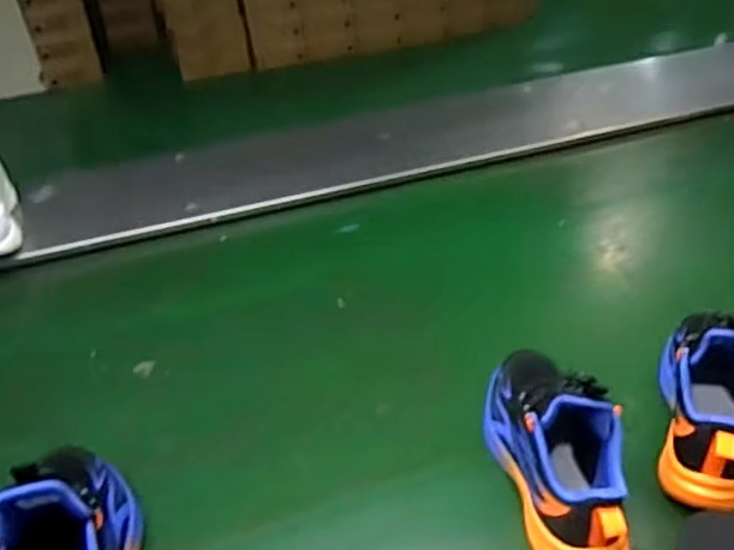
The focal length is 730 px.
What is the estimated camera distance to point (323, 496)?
72.6 centimetres

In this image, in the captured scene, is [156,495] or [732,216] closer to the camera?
[156,495]

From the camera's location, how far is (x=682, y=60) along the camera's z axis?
2.10 metres

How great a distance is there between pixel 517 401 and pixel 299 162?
1.35m

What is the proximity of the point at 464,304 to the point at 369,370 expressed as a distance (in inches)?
7.31

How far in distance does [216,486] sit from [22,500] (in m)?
0.21

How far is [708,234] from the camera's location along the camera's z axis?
1111 mm

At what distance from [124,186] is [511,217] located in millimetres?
992

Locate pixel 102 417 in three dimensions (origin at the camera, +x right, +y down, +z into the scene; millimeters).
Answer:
(-288, 157, 818)

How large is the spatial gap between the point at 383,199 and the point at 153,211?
838mm

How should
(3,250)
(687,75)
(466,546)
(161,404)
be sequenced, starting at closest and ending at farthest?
1. (466,546)
2. (161,404)
3. (3,250)
4. (687,75)

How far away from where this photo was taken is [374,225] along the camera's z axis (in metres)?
1.08

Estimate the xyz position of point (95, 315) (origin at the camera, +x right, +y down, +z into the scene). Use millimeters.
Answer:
(-402, 62, 1115)

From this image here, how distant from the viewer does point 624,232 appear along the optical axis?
109.9 centimetres

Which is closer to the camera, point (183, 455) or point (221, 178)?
point (183, 455)

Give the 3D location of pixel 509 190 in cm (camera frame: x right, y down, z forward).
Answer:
(22.3, -13.0, 112.0)

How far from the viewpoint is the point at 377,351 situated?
0.90m

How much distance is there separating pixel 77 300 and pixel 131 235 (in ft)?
0.42

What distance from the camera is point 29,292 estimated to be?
3.720ft

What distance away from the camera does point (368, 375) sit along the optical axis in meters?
0.86

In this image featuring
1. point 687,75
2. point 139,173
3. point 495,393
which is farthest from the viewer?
point 687,75

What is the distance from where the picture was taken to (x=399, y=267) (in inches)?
39.84

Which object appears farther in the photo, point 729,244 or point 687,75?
point 687,75
